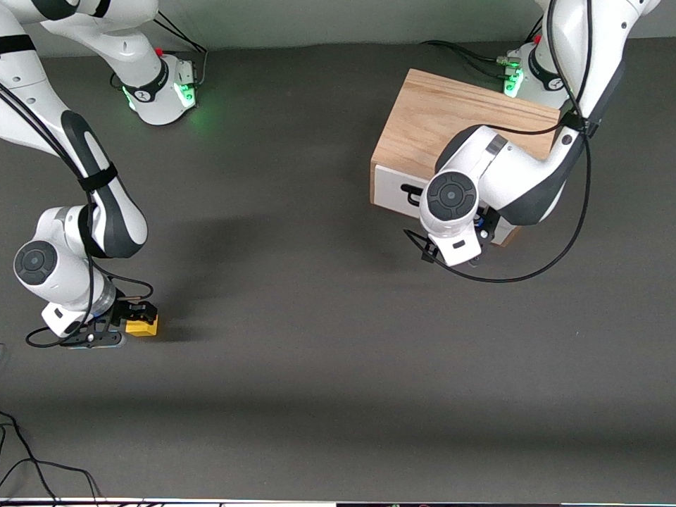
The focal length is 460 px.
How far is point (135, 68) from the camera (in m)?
1.087
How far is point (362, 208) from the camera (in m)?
1.155
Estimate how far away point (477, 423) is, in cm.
96.9
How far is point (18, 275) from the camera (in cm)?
70.3
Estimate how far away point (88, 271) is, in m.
0.794
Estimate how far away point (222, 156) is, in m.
1.220
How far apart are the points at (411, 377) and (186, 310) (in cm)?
53.9
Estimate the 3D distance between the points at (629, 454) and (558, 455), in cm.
14.1
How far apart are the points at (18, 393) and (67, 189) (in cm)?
51.8
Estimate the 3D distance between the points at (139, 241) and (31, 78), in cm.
28.8
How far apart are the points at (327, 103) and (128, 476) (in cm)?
101.5
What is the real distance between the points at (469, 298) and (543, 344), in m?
0.185
